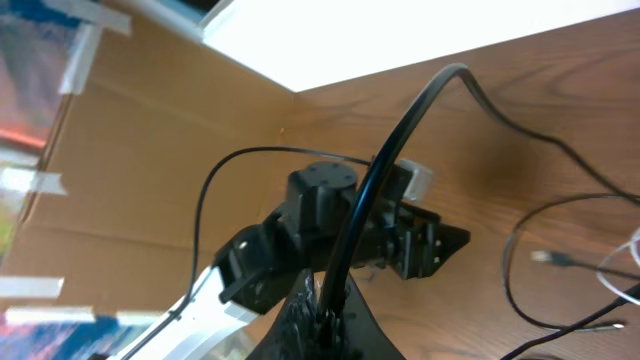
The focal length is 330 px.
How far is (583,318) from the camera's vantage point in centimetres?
40.4

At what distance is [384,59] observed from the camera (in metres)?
0.78

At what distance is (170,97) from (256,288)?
2.686 feet

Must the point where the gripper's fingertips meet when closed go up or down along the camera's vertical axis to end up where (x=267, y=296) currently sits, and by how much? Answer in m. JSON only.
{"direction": "down", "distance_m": 0.081}

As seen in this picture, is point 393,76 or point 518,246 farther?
point 393,76

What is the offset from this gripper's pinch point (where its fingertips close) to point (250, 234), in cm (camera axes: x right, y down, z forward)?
(-7.2, 2.6, 26.0)

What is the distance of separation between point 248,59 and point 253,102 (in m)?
0.14

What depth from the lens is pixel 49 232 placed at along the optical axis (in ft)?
2.72

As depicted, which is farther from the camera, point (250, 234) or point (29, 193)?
point (29, 193)

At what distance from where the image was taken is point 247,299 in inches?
12.38

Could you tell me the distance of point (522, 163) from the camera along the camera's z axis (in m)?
0.51

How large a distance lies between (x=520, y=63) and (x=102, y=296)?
3.751 feet

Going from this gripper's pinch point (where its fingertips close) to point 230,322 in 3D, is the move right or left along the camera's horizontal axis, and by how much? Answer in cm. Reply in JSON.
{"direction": "left", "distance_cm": 8.5}

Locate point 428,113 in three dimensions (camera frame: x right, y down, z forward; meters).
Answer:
(0.234, -0.137, 0.680)

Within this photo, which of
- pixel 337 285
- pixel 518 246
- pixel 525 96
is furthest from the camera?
pixel 525 96

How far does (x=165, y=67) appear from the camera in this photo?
940mm

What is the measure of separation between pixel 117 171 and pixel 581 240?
1.03 m

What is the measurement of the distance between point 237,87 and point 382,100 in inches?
20.00

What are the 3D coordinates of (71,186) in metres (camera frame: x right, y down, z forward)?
(-0.645, 0.020, 0.845)

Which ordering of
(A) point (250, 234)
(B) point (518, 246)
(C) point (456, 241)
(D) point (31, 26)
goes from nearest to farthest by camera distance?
1. (A) point (250, 234)
2. (C) point (456, 241)
3. (B) point (518, 246)
4. (D) point (31, 26)

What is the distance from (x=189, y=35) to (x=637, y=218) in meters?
1.08

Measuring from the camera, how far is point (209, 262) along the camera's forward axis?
104.9 centimetres

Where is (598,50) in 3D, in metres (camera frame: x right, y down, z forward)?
(0.414, -0.189, 0.473)

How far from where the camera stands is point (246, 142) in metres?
1.09

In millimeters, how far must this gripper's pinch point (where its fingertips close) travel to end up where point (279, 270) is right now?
229

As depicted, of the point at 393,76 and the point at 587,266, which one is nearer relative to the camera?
the point at 587,266

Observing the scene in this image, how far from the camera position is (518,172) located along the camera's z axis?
51.2 centimetres
